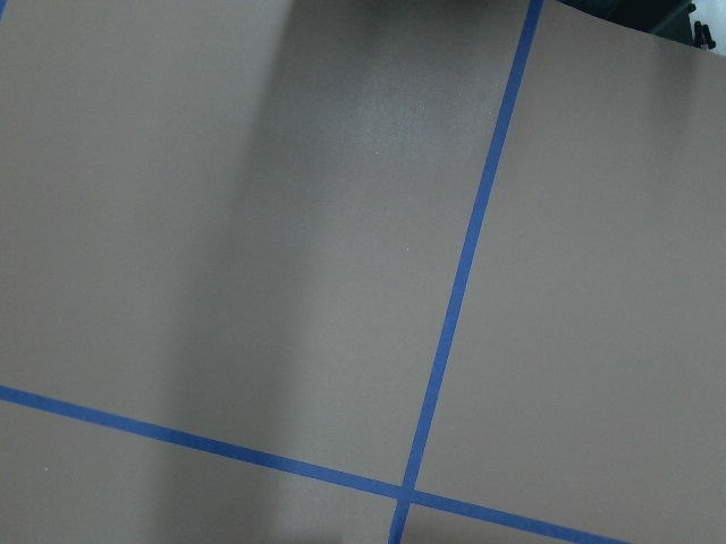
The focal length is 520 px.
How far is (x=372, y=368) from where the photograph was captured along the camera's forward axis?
399mm

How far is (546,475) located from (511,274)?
157 mm

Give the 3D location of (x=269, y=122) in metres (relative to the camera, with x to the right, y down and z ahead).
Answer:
(-0.072, -0.113, 0.403)

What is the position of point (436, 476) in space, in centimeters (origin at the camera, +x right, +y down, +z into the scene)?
(5.5, 15.7, 39.8)

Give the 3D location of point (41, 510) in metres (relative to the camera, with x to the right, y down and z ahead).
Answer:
(-0.236, 0.177, 0.382)

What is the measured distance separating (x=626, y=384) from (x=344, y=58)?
1.105 ft

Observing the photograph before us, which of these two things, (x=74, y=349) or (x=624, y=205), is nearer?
(x=74, y=349)

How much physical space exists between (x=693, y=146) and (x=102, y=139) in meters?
0.463

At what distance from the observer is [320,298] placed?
0.399m

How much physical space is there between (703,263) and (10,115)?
549mm

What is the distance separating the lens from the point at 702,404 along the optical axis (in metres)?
0.410

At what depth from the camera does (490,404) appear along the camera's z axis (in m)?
0.402

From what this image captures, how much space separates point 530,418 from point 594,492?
0.249 feet

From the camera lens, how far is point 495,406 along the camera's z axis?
0.402 meters

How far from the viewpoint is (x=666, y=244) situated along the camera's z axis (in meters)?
0.414

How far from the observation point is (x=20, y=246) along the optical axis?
0.390 meters

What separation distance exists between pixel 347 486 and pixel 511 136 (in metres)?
0.298

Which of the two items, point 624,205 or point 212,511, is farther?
point 624,205

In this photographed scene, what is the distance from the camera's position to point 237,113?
0.402 m

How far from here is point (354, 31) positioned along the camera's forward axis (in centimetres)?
40.8
